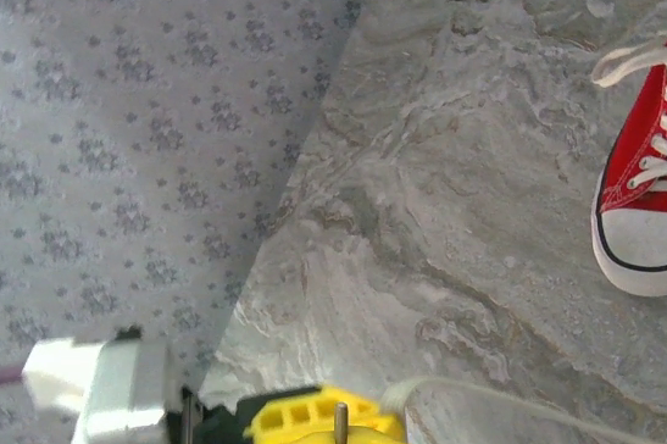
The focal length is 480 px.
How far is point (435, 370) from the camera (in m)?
0.440
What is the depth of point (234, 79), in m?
0.639
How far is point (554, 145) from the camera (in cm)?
41.4
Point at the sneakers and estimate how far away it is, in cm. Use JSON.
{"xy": [666, 165], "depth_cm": 30.8}
